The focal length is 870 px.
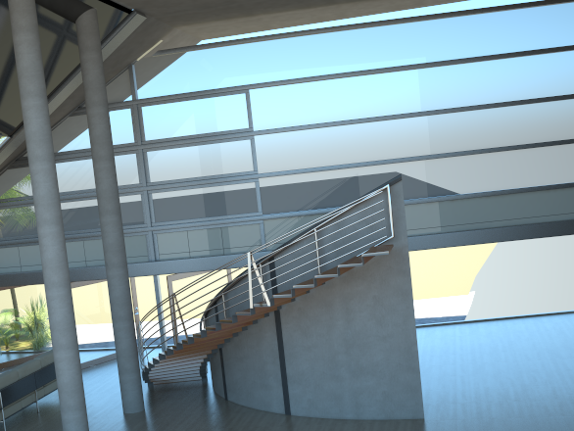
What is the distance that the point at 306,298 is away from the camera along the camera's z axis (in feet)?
43.9

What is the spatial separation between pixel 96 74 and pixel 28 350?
885cm

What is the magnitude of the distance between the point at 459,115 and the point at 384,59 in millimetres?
1923

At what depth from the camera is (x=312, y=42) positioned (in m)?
18.2

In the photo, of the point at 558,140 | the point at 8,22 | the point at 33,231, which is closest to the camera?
the point at 8,22

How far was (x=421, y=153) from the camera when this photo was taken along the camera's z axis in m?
18.2

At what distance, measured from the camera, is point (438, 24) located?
59.4 feet

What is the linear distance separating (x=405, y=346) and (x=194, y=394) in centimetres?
468

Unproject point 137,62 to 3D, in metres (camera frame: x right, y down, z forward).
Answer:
(-3.20, -3.28, 18.58)

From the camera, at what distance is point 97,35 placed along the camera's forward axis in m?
14.6

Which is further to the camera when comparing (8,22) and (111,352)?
(111,352)

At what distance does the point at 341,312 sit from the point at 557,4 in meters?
8.83

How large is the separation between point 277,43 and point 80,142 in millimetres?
4819

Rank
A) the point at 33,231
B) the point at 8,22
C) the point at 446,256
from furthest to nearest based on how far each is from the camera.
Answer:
the point at 446,256 → the point at 33,231 → the point at 8,22

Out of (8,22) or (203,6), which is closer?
(8,22)

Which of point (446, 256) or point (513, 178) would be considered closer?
point (513, 178)

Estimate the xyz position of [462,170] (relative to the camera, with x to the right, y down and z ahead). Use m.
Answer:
(3.62, -0.91, 18.23)

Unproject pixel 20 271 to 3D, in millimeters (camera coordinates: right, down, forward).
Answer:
(-6115, 1286, 19557)

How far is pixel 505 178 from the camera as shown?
1822 cm

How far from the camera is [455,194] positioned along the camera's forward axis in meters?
18.2

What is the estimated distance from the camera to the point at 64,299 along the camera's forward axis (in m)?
12.5

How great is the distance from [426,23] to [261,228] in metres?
5.39

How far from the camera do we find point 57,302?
12.4 m
